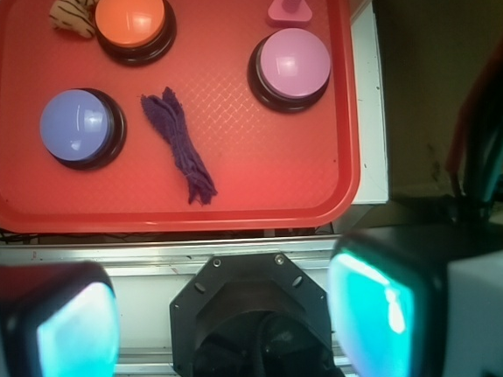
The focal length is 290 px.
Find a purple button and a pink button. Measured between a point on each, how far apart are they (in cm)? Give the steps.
Purple button: at (82, 127), depth ≈ 26.3 cm
Pink button: at (290, 66), depth ≈ 26.9 cm
Offset in the image plane ≈ 20.2 cm
Depth offset = 26.9 - 26.3 = 0.6 cm
Straight-line distance = sqrt(offset in the image plane^2 + depth offset^2) = sqrt(20.2^2 + 0.6^2) = 20.2 cm
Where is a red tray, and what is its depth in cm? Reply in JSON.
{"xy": [344, 93], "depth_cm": 29.1}
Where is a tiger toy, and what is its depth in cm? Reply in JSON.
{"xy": [74, 5], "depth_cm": 26.1}
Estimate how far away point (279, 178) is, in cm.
29.7
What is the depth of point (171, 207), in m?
0.291
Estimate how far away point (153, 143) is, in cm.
29.3
